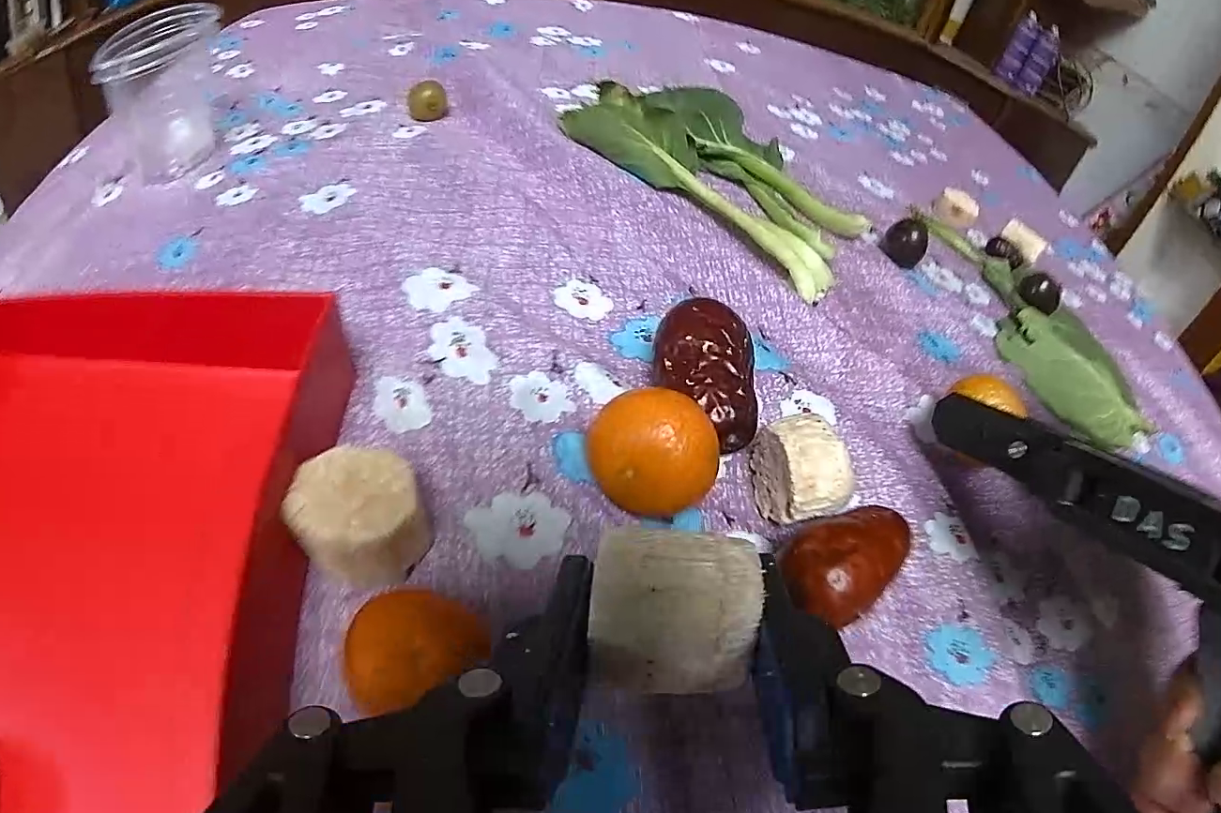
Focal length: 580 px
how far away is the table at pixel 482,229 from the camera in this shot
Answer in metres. 0.216 meters
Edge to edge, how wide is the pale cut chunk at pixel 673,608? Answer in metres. 0.031 meters
